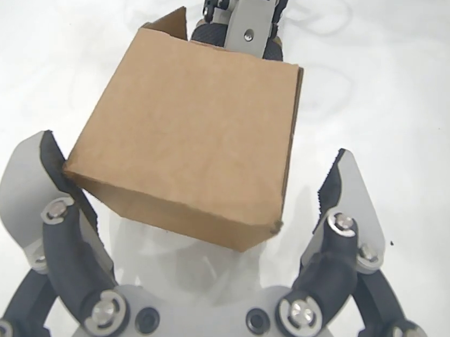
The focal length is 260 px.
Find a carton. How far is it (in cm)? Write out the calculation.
Pixel: (194, 142)
Endpoints: (91, 114), (289, 163)
Apparent span = sqrt((289 - 91)^2 + (163 - 114)^2) = 204 px
Actual span ≈ 8.3 cm
Distance = focal length * actual span / apparent span = 260 * 8.3 / 204 = 10.6 cm
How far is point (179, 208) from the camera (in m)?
0.10
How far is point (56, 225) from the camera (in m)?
0.07
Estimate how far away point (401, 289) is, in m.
0.15
